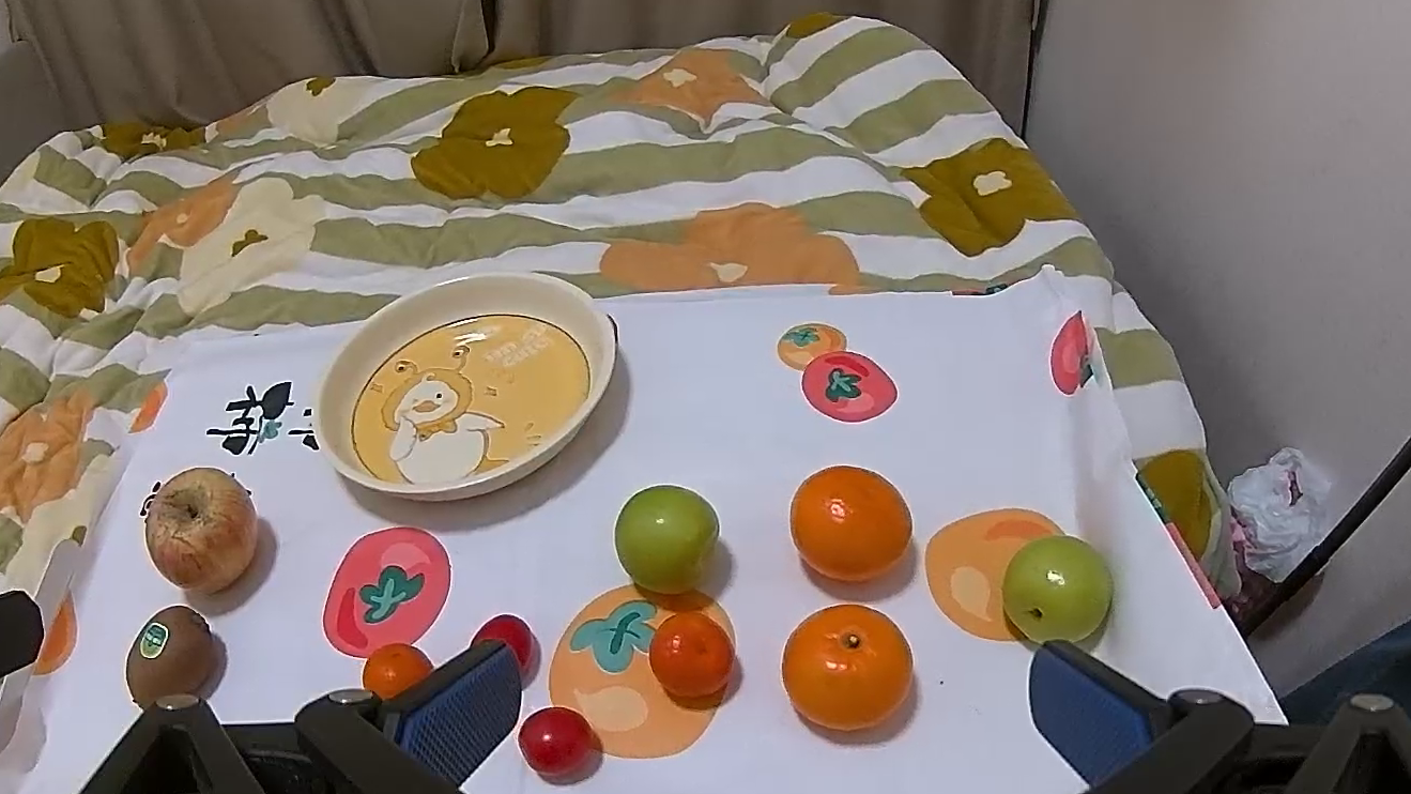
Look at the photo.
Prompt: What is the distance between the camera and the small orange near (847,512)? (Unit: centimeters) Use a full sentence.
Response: The small orange near (847,512) has a depth from the camera of 37.7 cm.

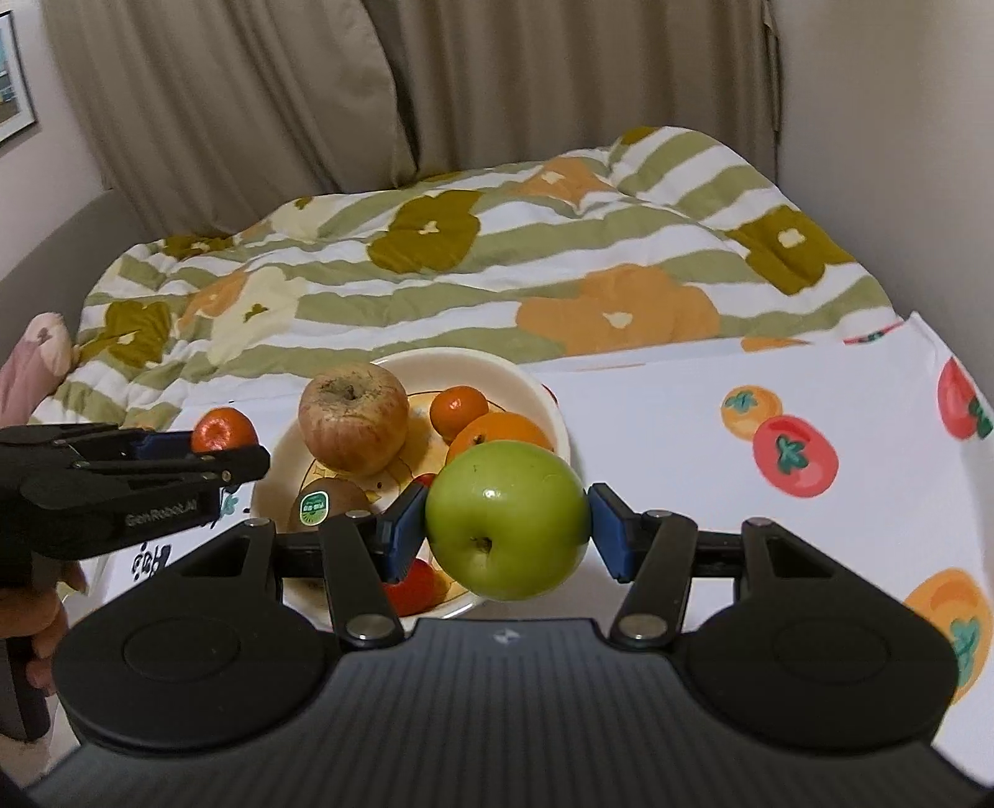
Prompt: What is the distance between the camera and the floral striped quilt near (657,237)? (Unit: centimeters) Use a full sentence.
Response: The floral striped quilt near (657,237) has a depth from the camera of 69.9 cm.

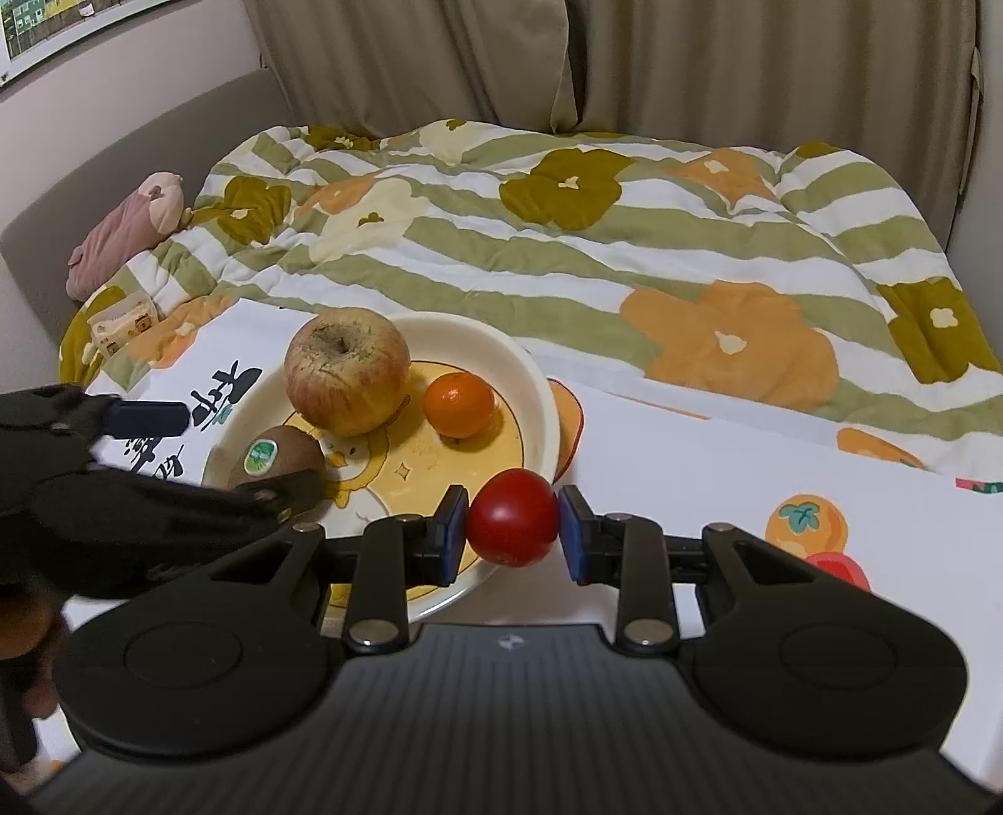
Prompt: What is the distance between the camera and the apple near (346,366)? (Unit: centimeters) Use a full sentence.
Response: The apple near (346,366) has a depth from the camera of 22.1 cm.

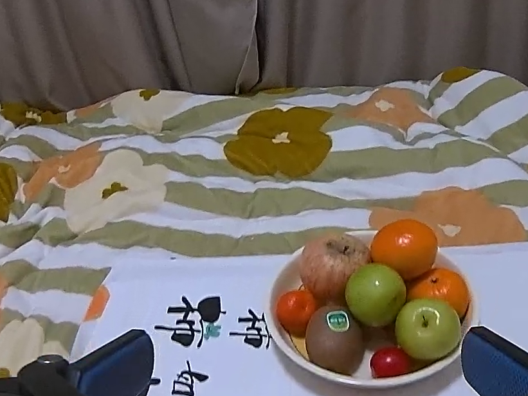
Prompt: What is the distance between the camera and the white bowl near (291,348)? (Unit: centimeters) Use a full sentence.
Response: The white bowl near (291,348) has a depth from the camera of 40.1 cm.

